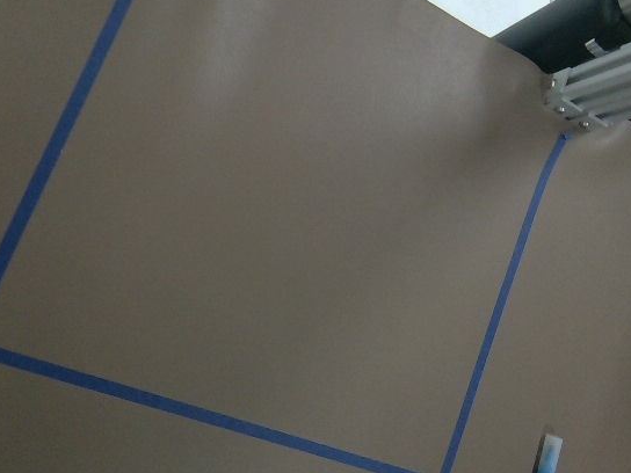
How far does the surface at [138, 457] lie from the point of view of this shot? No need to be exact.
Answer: ~40 centimetres
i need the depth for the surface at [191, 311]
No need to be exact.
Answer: ~41 centimetres
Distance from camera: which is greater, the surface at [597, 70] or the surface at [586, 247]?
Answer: the surface at [586, 247]
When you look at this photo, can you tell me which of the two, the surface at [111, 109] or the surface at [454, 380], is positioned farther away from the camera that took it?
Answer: the surface at [454, 380]
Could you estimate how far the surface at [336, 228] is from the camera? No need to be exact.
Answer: ~45 centimetres
